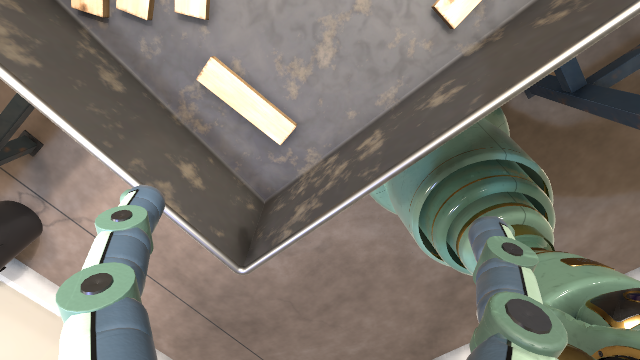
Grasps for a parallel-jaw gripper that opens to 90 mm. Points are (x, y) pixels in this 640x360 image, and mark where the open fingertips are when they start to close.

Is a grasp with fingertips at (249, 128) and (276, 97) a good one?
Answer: Yes

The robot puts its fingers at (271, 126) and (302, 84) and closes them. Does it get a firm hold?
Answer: No

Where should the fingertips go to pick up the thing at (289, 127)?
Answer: [[238, 116], [261, 86]]

